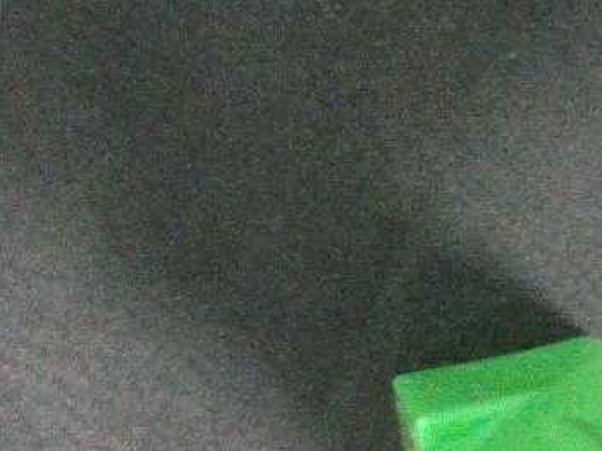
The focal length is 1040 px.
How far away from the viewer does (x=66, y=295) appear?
0.159m

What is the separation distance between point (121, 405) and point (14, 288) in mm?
24

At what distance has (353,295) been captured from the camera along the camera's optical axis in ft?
0.518

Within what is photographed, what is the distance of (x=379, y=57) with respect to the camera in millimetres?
158

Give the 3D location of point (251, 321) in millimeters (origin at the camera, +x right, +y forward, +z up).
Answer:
(-7, 158, -15)

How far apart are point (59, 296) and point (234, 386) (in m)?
0.030

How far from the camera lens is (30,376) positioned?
0.159 metres

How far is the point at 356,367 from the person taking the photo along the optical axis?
158 mm

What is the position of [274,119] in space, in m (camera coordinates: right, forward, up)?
(-0.004, 0.158, 0.016)

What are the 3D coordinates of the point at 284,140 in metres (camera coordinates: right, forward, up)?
(-0.002, 0.158, 0.013)

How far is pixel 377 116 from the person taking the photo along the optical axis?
0.158 m

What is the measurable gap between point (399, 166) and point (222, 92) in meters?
0.029

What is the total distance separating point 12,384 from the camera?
0.159 meters

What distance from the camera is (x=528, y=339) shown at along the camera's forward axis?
0.157 m

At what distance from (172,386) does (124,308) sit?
0.045 feet

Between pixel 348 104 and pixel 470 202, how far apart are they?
0.024m

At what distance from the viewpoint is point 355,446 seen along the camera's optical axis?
0.518 feet
